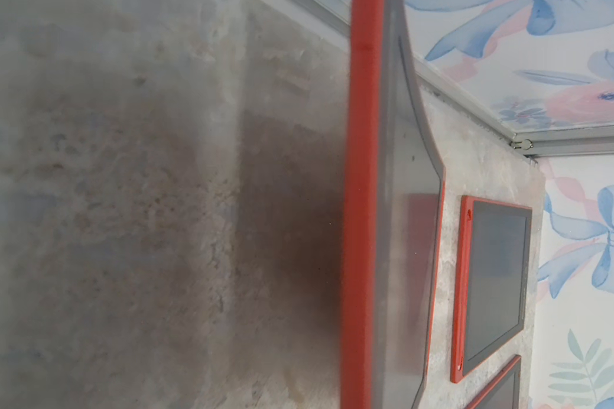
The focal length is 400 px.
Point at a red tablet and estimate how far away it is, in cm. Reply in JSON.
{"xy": [495, 226], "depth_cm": 37.9}
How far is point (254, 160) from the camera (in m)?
0.147
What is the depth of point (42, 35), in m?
0.095
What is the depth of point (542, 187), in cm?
54.6
